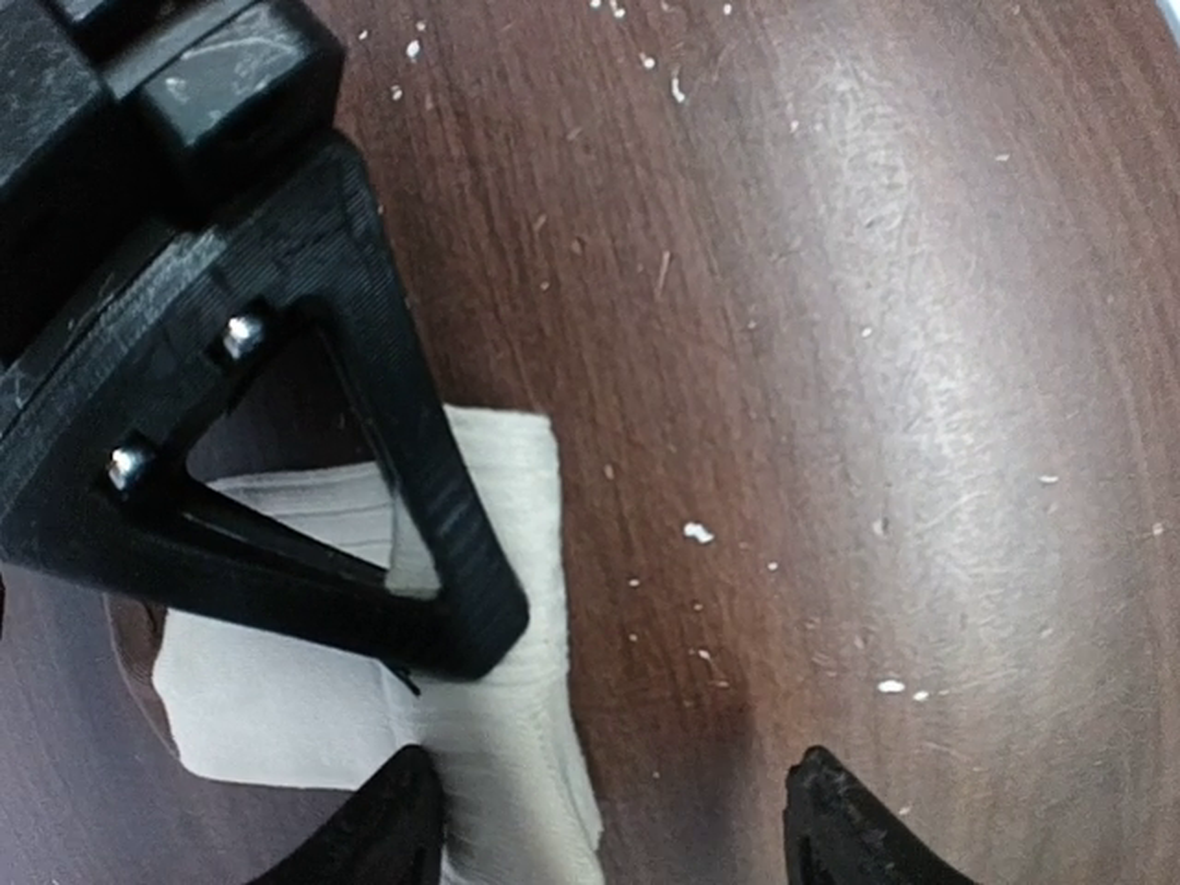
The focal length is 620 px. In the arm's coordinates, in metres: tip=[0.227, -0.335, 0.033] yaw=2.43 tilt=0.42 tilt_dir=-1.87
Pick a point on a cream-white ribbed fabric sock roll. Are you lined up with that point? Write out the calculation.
Cream-white ribbed fabric sock roll: at (268, 708)
Where the gripper would land: (633, 721)
Offset right in the picture ≈ -0.088 m
Offset up in the picture ≈ -0.010 m, ignoring height (the point only appears above the landing spot because of the viewpoint)
Picture right, in the arm's axes = (cos(yaw), sin(yaw)) = (cos(2.43), sin(2.43)) = (-0.757, 0.653)
Picture up, in the arm's axes = (-sin(yaw), cos(yaw)) = (-0.653, -0.757)
Move = offset right × picture right + offset up × picture up = -0.088 × (-0.757, 0.653) + (-0.010) × (-0.653, -0.757) = (0.073, -0.050) m
Target = tip + move = (0.227, -0.335) + (0.073, -0.050) = (0.300, -0.385) m
Length of the move = √(0.073² + (-0.050)²) = 0.088 m
Lined up (within 0.02 m)? 0.088 ≥ 0.02, so no
